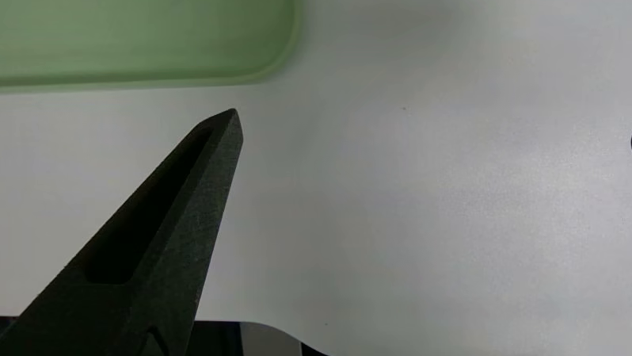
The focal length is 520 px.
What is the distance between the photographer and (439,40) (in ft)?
0.807

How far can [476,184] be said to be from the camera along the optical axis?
0.852 ft

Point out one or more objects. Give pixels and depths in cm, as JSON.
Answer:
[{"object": "tabletop", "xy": [513, 100], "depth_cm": 24.4}]

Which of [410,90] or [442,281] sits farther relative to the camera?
[442,281]

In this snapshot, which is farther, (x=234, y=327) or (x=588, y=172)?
(x=234, y=327)

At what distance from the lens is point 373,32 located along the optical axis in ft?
0.830

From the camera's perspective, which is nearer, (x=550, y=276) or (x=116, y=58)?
(x=550, y=276)

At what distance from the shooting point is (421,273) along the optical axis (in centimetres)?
28.0

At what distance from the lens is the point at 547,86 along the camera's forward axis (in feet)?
0.782

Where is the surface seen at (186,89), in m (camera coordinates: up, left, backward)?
(0.047, 0.068, -0.285)

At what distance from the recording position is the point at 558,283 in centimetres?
26.2

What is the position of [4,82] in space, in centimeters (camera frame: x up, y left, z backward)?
(5.4, 17.1, -30.9)

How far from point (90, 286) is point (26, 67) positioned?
269 mm

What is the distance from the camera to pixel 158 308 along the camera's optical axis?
0.083m

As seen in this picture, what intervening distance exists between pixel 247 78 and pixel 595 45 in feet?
0.575

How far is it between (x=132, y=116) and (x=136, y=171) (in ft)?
0.103

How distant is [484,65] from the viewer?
0.244m

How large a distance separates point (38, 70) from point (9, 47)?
20 mm
